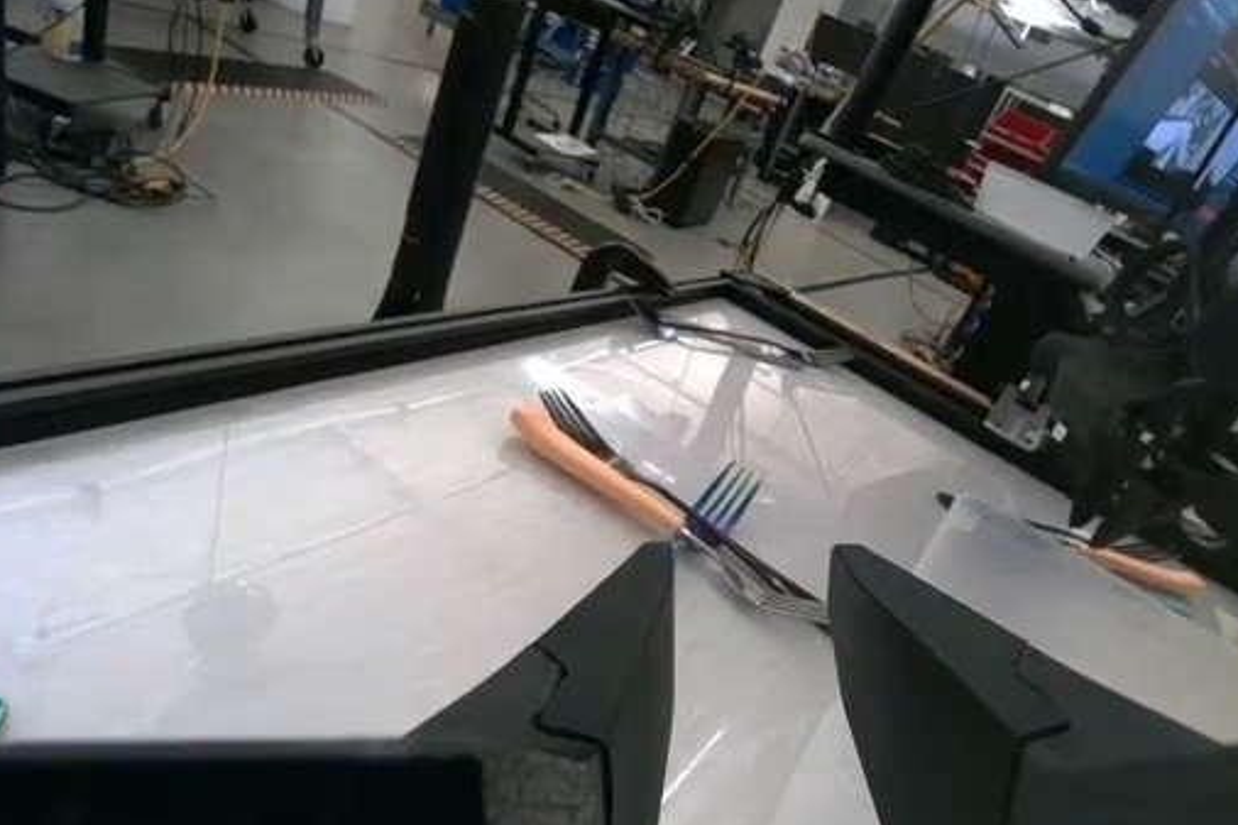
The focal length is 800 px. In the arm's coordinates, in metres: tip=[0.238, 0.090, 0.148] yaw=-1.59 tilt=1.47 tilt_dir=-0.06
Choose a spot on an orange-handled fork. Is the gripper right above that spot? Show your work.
Orange-handled fork: pixel (605, 468)
Spot straight below the gripper: below the picture
Error right in the picture ~ 0.000 m
Error up in the picture ~ 0.275 m
Picture right, in the arm's axes = (cos(yaw), sin(yaw)) = (cos(-1.59), sin(-1.59)) = (-0.019, -1.000)
Picture up, in the arm's axes = (-sin(yaw), cos(yaw)) = (1.000, -0.019)
Move = error right * picture right + error up * picture up = 0.000 * (-0.019, -1.000) + 0.275 * (1.000, -0.019) = (0.275, -0.005) m
Target = tip + move = (0.238, 0.090) + (0.275, -0.005) = (0.513, 0.085) m
Distance to move = sqrt(0.275**2 + (-0.005)**2) = 0.275 m
Lined up (within 0.02 m)? 0.275 >= 0.02, so no
